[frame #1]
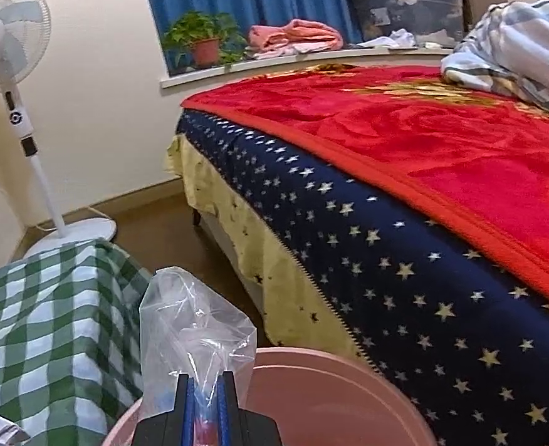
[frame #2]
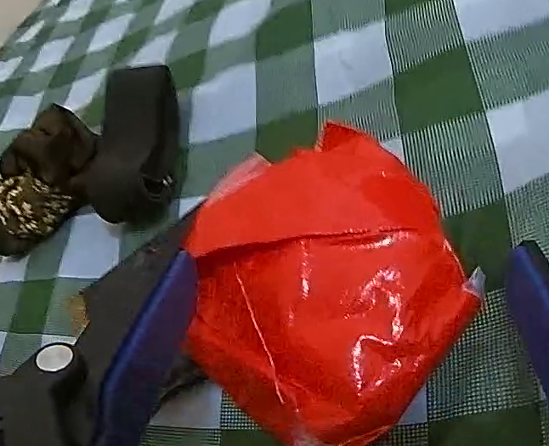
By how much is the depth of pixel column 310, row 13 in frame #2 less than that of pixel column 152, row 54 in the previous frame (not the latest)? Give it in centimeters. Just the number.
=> 120.5
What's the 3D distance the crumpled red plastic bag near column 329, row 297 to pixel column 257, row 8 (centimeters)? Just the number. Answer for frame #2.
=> 17.5
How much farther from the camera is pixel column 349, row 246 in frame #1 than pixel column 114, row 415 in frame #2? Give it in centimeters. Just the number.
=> 22.0
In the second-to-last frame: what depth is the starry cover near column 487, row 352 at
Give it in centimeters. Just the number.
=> 17.3
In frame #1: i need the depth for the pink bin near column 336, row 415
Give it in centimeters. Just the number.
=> 30.4
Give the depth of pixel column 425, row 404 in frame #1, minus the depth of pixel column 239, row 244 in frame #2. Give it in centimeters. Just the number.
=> 10.5
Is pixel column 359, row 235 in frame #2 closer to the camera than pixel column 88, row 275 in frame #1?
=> yes
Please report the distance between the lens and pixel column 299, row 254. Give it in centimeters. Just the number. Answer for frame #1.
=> 39.0
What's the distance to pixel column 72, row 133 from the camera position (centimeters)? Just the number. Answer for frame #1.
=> 137.8
